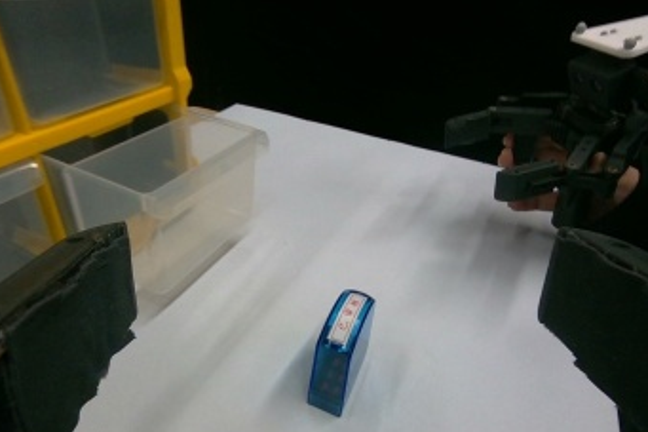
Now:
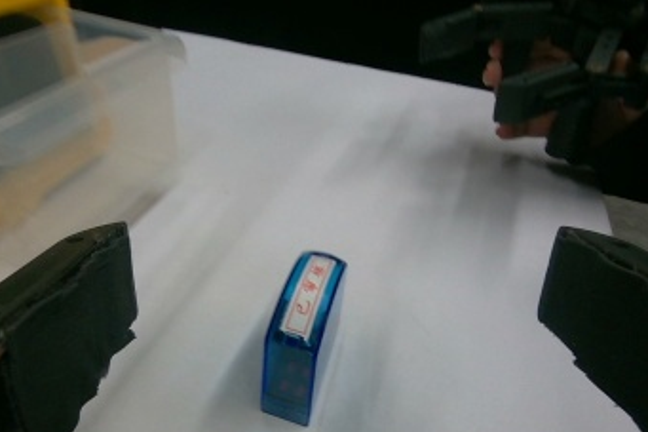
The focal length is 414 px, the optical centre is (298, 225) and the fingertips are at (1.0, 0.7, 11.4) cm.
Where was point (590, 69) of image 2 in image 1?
[568, 166]
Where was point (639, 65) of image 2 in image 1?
[605, 166]
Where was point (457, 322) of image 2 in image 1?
[460, 356]
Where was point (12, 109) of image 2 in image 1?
[165, 183]
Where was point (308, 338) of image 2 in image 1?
[345, 346]
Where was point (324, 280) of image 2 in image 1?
[358, 309]
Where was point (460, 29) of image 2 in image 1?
[478, 124]
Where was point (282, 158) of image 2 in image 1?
[330, 218]
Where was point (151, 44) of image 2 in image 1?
[244, 136]
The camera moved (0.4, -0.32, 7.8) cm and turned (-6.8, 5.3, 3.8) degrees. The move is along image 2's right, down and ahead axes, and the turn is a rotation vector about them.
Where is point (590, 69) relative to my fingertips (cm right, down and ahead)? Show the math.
In image 1: (568, 166)
Lens distortion: small
With the camera's turn undone = (568, 166) rotated by (6.8, -5.3, -3.8) degrees = (517, 103)
Parallax in x = 517 - 590 = -73 px
Pixels from centre = 517 - 298 = 219 px
Depth = (focal length * move right - pixels from centre * move ahead) / parallax = (414 * 0.4 - 219 * 7.8) / (-73) = (165.6 - 1708.2) / (-73) = -1542.6 / (-73) = 21.1 cm
Right of the camera = (x - centre x) * depth / focal length = (590 - 298) * 21.1 / 414 = 14.9 cm
Down from the camera = (y - centre y) * depth / focal length = (69 - 225) * 21.1 / 414 = -8.0 cm
From the fingertips = (right, down, depth) - fingertips = (14.9, -8.0, 21.1) - (1.0, 0.7, 11.4) = (13.9, -8.7, 9.7) cm
Between the fingers? no
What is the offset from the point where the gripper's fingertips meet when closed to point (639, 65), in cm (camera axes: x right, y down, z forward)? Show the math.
In image 1: (605, 166)
Lens distortion: small
With the camera's turn undone = (605, 166) rotated by (6.8, -5.3, -3.8) degrees = (550, 101)
Parallax in x = 550 - 639 = -89 px
Pixels from centre = 550 - 298 = 252 px
Depth = (focal length * move right - pixels from centre * move ahead) / parallax = (414 * 0.4 - 252 * 7.8) / (-89) = (165.6 - 1965.6) / (-89) = -1800 / (-89) = 20.2 cm
Right of the camera ≈ 16.8 cm
Down from the camera ≈ -7.9 cm
From the fingertips = (right, down, depth) - fingertips = (16.8, -7.9, 20.2) - (1.0, 0.7, 11.4) = (15.8, -8.6, 8.8) cm
Between the fingers? no
